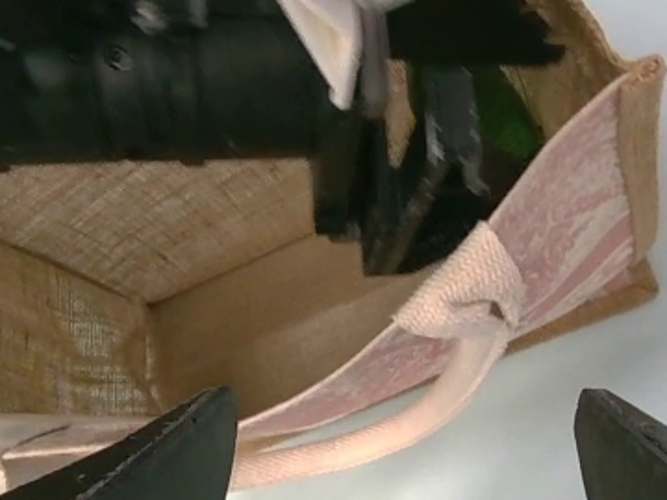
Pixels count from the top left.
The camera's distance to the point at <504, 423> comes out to 42 centimetres.
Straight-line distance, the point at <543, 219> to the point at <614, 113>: 4 centimetres.
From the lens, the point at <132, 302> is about 52 centimetres away.
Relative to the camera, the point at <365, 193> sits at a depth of 23 centimetres.
